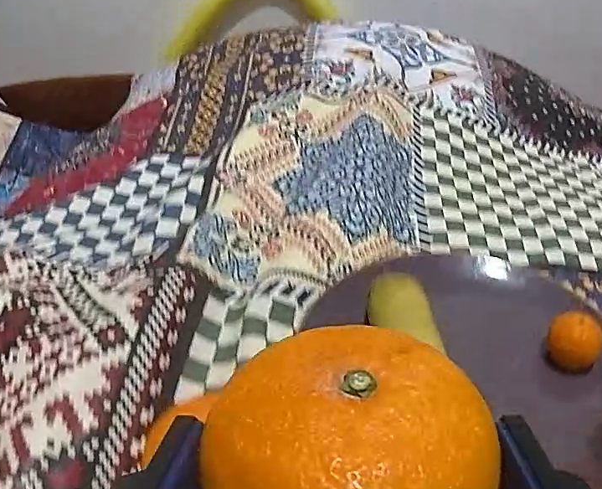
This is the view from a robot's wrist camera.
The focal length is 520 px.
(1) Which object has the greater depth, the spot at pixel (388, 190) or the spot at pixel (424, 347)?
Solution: Farther: the spot at pixel (388, 190)
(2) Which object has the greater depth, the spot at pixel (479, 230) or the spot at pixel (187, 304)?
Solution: Farther: the spot at pixel (479, 230)
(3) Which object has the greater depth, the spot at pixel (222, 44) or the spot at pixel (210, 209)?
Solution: Farther: the spot at pixel (222, 44)
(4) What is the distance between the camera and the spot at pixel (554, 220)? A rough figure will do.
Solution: The camera is 38 cm from the spot at pixel (554, 220).
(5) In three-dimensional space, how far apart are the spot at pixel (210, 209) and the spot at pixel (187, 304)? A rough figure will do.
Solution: About 10 cm, straight-line.
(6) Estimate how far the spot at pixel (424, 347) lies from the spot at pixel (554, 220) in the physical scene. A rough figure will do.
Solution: Roughly 33 cm.
